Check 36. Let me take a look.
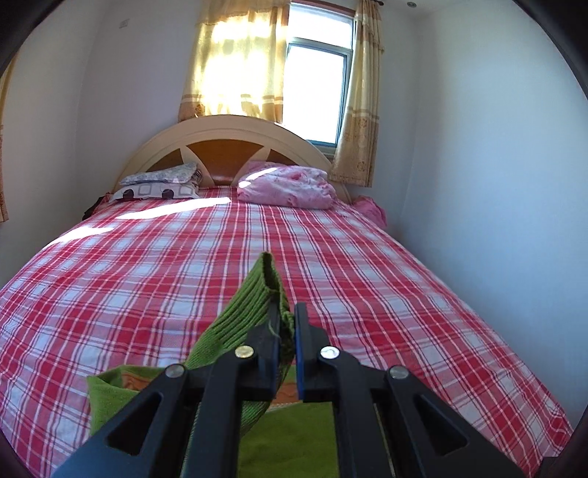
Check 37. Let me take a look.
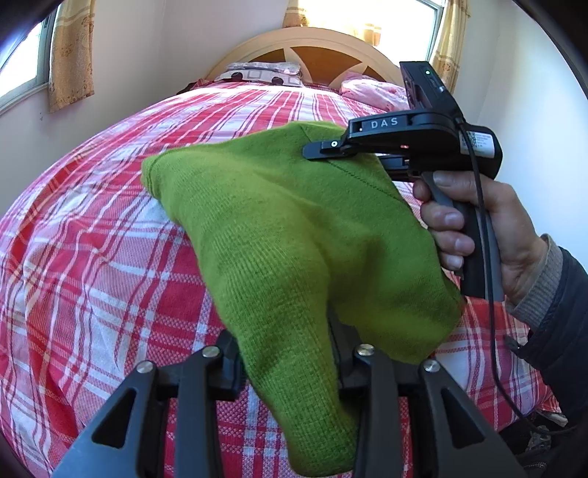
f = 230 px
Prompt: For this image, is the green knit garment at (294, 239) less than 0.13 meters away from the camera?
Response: yep

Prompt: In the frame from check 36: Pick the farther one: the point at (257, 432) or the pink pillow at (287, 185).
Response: the pink pillow at (287, 185)

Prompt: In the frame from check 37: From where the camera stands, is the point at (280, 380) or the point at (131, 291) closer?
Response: the point at (280, 380)

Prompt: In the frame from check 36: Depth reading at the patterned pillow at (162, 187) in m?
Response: 1.19 meters

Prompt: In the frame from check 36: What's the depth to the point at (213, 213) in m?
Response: 1.00 meters

